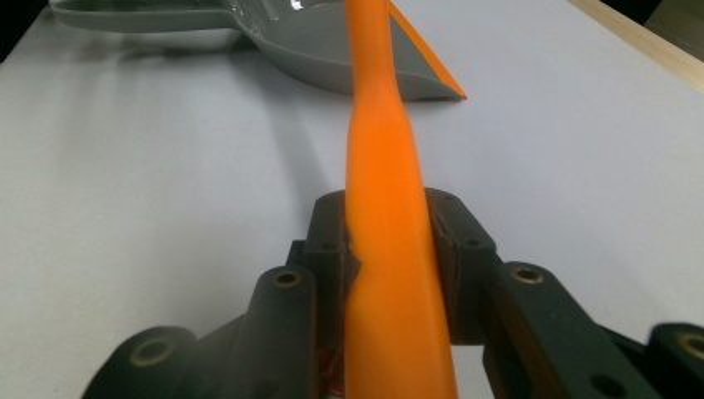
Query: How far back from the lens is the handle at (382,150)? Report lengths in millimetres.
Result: 94mm
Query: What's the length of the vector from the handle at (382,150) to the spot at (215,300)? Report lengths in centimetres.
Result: 9.5cm
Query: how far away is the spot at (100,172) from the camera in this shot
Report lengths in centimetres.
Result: 18.5cm
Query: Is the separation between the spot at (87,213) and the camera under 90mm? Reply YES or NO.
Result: NO
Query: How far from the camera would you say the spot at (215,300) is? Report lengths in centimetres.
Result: 14.3cm
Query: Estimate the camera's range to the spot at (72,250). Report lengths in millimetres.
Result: 154mm
